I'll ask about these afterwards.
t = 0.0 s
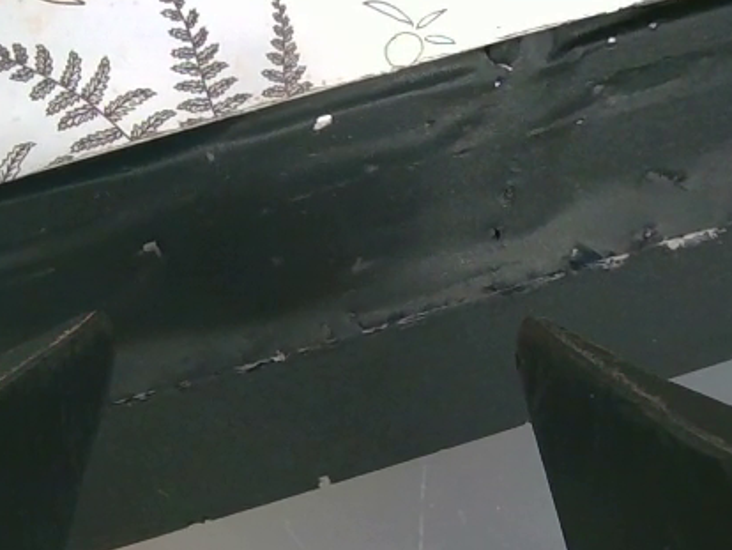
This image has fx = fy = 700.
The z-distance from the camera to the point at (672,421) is 9.1 cm.
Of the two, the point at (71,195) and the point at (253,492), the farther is the point at (253,492).
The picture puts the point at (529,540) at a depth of 26.4 cm.
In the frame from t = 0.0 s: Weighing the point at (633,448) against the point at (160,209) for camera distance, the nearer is the point at (633,448).
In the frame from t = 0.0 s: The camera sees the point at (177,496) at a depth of 20.7 cm.
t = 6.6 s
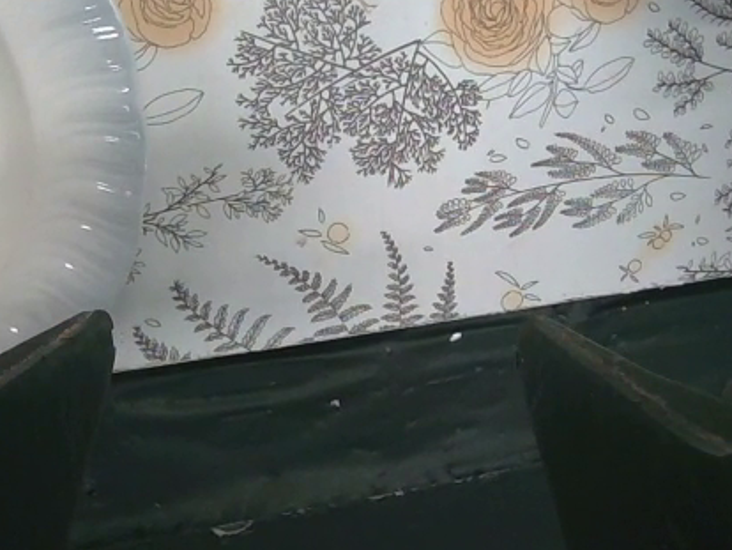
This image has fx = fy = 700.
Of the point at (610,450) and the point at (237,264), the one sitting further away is the point at (237,264).
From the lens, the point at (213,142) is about 21.3 cm away.
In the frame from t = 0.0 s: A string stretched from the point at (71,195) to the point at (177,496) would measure 10.1 cm.
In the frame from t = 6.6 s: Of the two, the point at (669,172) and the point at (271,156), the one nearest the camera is the point at (271,156).
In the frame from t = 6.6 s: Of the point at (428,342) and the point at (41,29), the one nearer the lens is the point at (41,29).
